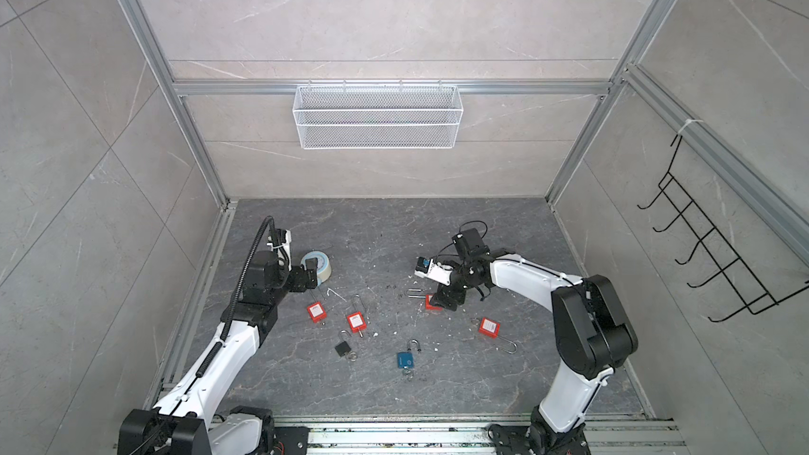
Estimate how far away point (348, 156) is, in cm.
113.8
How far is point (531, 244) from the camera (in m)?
1.12
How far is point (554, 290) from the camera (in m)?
0.54
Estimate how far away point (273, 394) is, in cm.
82.5
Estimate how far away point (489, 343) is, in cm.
90.3
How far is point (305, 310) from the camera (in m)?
0.96
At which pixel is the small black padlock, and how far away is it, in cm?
(343, 348), 89.3 cm
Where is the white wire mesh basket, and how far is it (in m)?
(433, 116), 0.919 m
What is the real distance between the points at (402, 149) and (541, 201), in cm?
55.6
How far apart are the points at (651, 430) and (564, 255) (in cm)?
48.2
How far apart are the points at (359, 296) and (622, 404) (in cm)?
68.3
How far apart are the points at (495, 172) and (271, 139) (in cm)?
75.7
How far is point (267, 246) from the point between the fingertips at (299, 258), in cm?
13.4
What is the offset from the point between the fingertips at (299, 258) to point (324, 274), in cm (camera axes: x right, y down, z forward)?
4.3, 5.7, 12.8
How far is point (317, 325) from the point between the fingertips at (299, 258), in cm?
20.5
